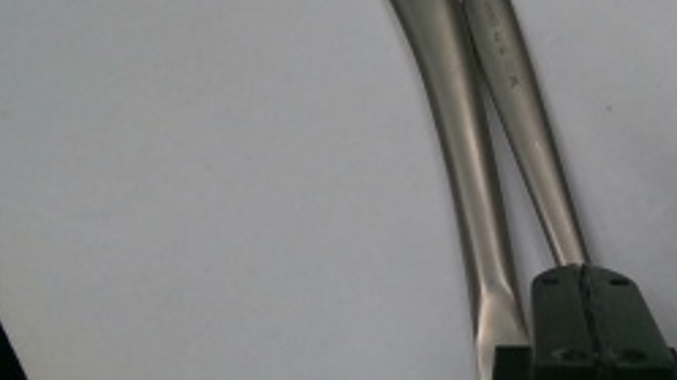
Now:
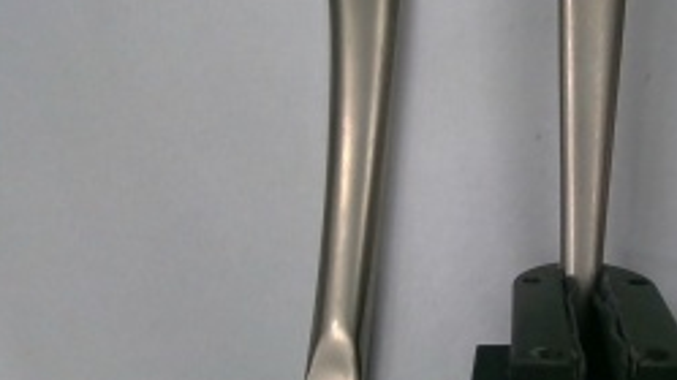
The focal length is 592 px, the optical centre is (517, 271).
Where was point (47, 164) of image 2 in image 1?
[226, 246]
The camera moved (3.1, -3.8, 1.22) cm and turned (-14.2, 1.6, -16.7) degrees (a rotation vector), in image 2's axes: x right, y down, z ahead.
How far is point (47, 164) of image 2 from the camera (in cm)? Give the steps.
Match in image 1: (226, 246)
Lens distortion: small
With the camera's turn undone = (226, 246) rotated by (14.2, -1.6, 16.7) degrees = (230, 1)
Shift in x = 230 − 47 = 183 px
Pixels from centre = 230 − 517 = -287 px
Depth = (focal length × move right − pixels from centre × move ahead) / shift = (592 × 3.1 − (-287) × 1.22) / 183 = (1835.2 − (-350.14)) / 183 = 2185.34 / 183 = 11.9 cm
